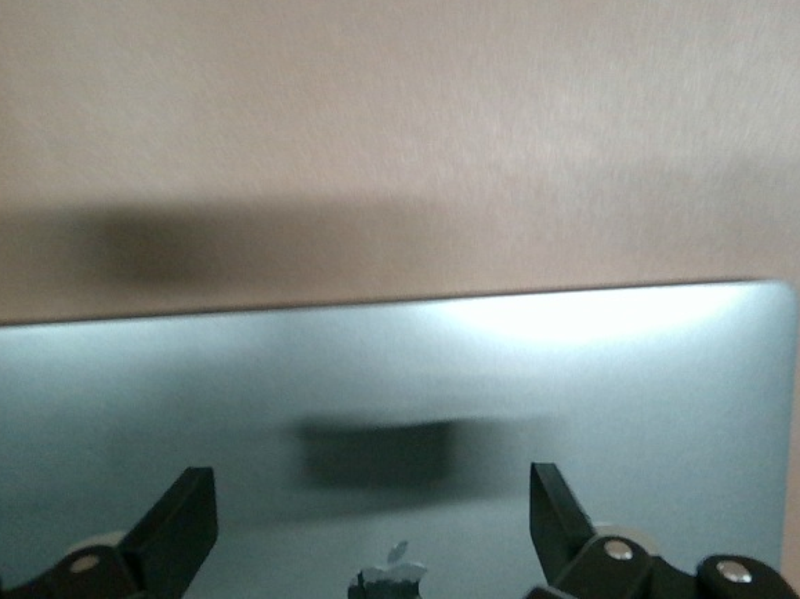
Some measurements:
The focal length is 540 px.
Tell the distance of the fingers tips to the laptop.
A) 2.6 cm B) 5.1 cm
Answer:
A) 2.6 cm
